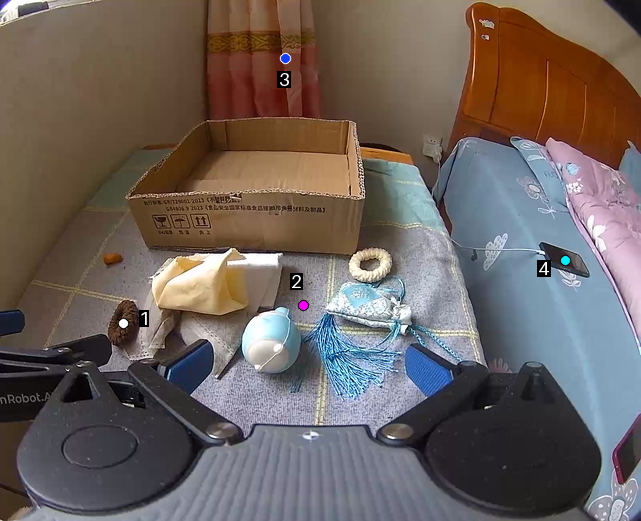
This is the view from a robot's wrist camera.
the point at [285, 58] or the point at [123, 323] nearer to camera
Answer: The point at [123, 323] is closest.
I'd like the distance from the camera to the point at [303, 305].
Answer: It's roughly 0.284 m from the lens.
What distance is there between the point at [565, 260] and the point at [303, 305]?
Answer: Somewhere around 0.647 m.
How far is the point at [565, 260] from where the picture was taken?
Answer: Maybe 0.509 m.
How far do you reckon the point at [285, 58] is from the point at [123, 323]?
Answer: Approximately 0.839 m.
